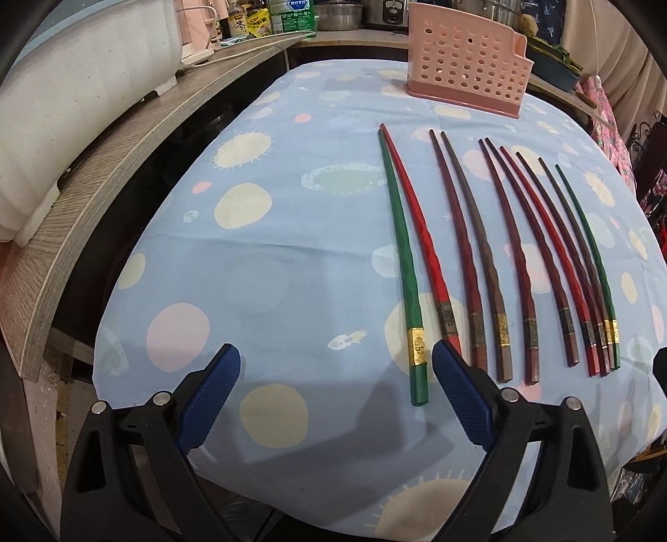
(1) Range to the spot at <212, 252>? Round it. Say it as you would aloud.
Solution: seventeen centimetres
(2) hey which is further back, the spot at <161, 318> or the spot at <478, 143>
Solution: the spot at <478, 143>
(3) What's the camera depth reading for the spot at <136, 279>? Round it. Say it as you would aloud.
Solution: sixteen centimetres
(4) how about the spot at <522, 151>, is it farther than 10 centimetres from the camera
Solution: yes
(5) Who's closer to the camera, the spot at <305, 140> or the spot at <445, 262>?
Solution: the spot at <445, 262>
